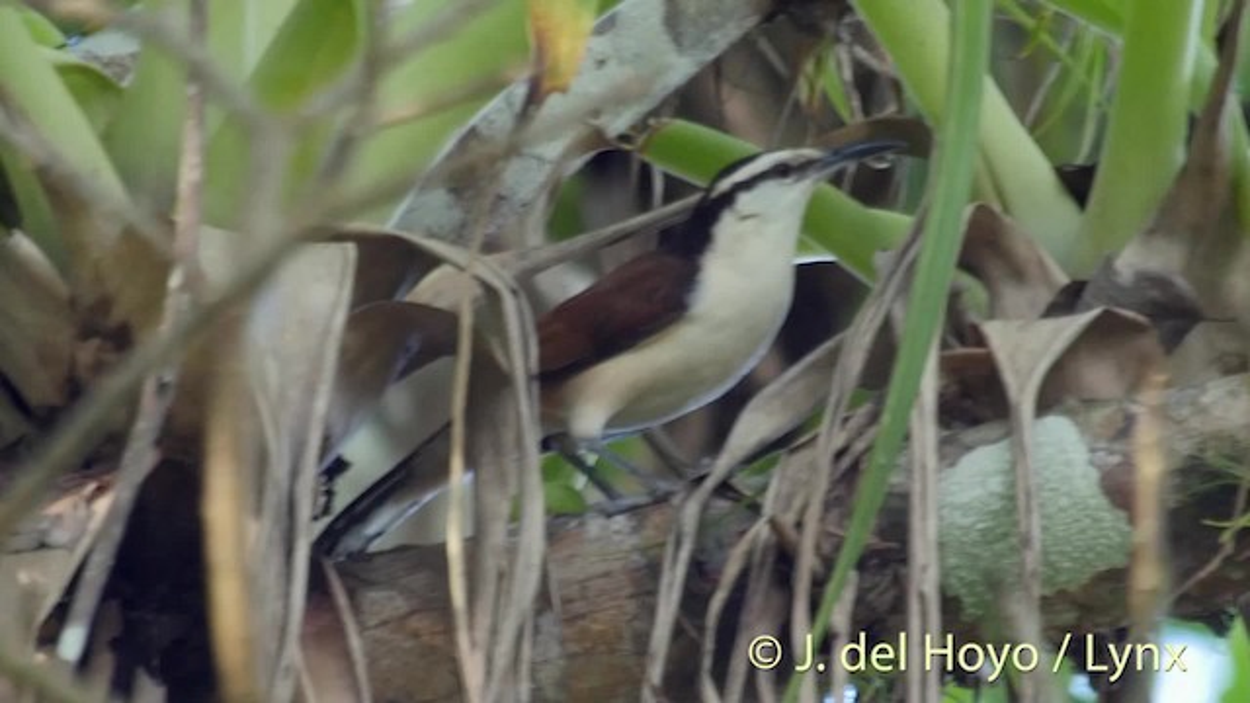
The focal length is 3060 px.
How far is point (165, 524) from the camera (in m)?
0.704
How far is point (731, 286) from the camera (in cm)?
93.6
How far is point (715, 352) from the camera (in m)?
0.919
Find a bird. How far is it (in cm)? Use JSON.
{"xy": [682, 305], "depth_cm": 93.0}
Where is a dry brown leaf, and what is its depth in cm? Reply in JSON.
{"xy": [1063, 358], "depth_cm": 71.5}
